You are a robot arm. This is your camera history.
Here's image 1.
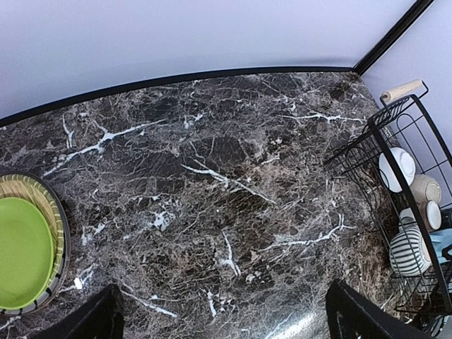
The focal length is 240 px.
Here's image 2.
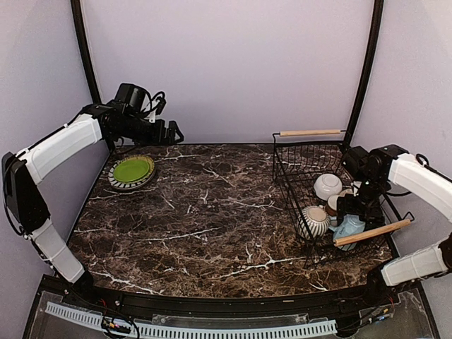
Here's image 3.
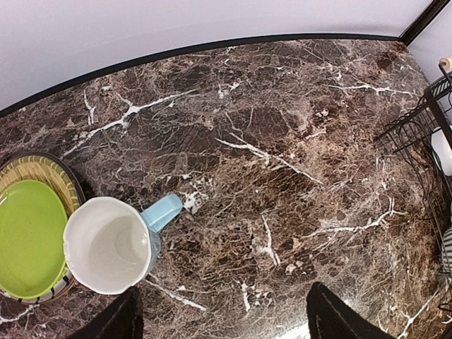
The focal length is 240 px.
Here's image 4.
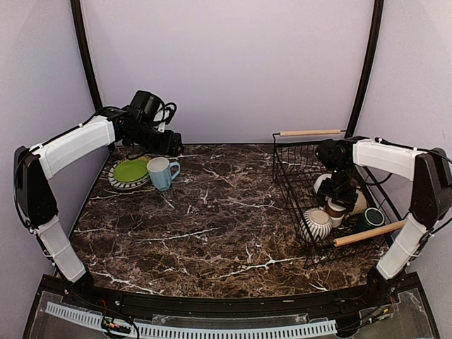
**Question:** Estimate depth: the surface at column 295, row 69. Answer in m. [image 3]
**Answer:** The surface at column 295, row 69 is at a depth of 0.397 m.

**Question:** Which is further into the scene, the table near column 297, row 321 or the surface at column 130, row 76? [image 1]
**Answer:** Measured from the camera, the farther of the table near column 297, row 321 and the surface at column 130, row 76 is the surface at column 130, row 76.

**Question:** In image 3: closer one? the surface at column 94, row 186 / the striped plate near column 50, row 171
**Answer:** Between the striped plate near column 50, row 171 and the surface at column 94, row 186, the nearer to the camera turns out to be the striped plate near column 50, row 171.

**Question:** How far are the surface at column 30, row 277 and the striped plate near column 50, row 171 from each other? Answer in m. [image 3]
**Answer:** The estimated distance from the striped plate near column 50, row 171 to the surface at column 30, row 277 is 0.140 m.

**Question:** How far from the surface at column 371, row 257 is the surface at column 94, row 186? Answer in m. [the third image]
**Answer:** The direct distance between the surface at column 94, row 186 and the surface at column 371, row 257 works out to 0.425 m.

